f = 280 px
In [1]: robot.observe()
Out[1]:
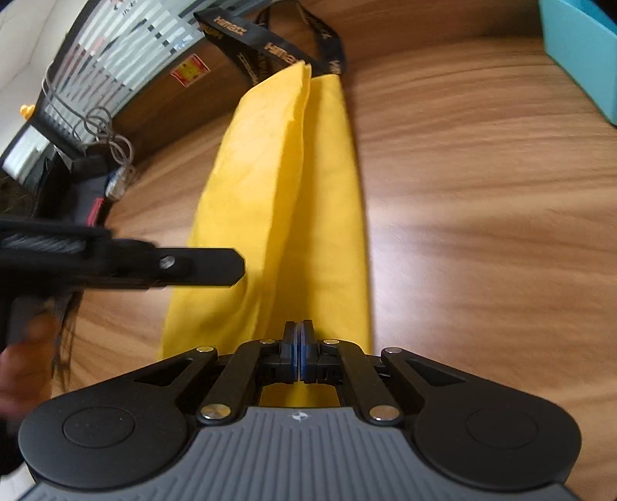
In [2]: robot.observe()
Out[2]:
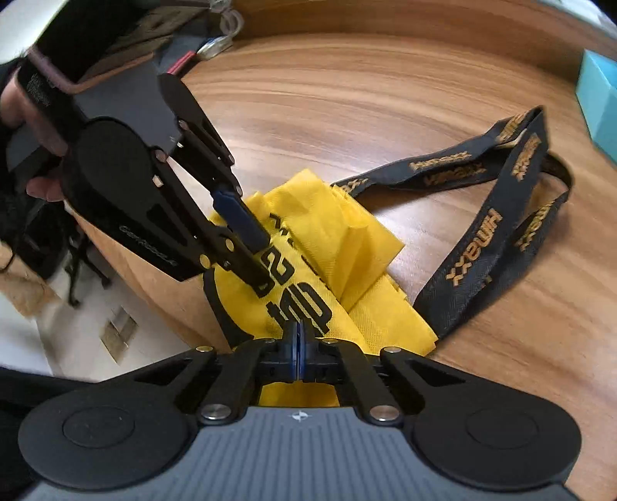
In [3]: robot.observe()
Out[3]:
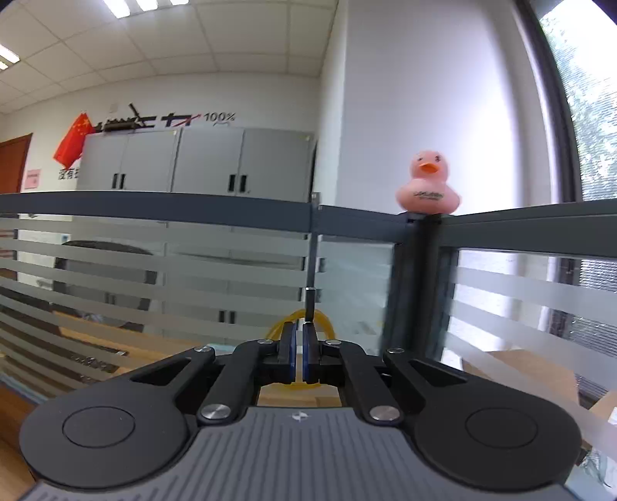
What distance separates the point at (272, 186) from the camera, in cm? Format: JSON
{"result_cm": 181.8}
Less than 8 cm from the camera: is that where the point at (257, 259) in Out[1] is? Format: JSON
{"result": false}
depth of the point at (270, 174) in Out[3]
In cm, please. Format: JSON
{"result_cm": 181.2}
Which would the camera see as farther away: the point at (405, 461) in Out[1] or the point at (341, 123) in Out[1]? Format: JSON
{"result": "point at (341, 123) in Out[1]"}
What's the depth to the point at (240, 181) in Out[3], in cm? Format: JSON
{"result_cm": 180.9}
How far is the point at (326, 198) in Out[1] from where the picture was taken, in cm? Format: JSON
{"result_cm": 22.8}
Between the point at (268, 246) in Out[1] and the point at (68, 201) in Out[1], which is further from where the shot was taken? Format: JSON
{"result": "point at (68, 201) in Out[1]"}
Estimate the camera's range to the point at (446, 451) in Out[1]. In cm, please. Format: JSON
{"result_cm": 4.3}
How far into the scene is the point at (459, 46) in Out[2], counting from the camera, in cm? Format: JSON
{"result_cm": 38.8}
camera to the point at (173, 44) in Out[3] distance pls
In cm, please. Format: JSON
{"result_cm": 169.6}
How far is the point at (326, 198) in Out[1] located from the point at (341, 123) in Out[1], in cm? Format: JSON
{"result_cm": 9.4}
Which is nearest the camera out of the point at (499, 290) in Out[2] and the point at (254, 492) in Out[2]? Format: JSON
{"result": "point at (254, 492) in Out[2]"}
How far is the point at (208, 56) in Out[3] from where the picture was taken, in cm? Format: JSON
{"result_cm": 192.9}
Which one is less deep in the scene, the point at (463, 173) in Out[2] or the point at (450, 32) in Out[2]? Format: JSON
{"result": "point at (463, 173) in Out[2]"}
